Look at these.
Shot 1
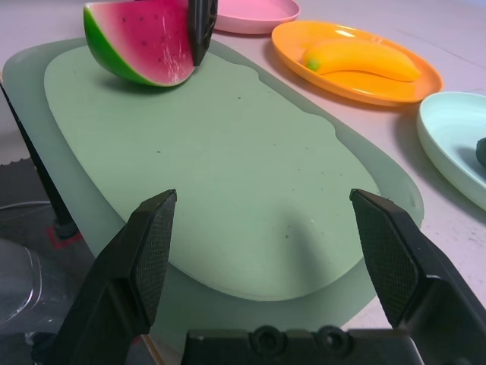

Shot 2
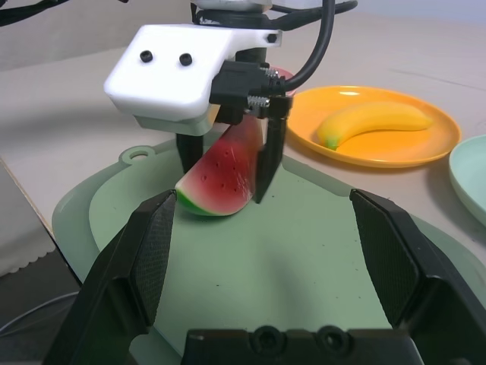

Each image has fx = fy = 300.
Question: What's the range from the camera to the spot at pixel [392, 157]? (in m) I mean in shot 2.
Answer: approx. 0.300 m

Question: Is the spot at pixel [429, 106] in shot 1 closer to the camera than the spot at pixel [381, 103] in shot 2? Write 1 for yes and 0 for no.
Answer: 1

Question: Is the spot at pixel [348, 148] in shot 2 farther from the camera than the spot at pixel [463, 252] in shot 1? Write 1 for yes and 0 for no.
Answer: 1

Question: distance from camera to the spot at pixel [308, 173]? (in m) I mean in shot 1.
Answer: approx. 0.203 m

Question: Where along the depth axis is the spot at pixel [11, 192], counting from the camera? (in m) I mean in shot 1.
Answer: approx. 1.009 m

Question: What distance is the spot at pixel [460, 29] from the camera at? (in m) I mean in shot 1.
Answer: approx. 0.594 m

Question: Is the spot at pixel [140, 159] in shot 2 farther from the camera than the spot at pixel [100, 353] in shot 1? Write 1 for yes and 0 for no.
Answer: 1

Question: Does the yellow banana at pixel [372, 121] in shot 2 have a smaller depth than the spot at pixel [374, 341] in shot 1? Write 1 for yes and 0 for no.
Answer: 0

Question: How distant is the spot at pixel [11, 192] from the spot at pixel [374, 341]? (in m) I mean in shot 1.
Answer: approx. 1.241 m

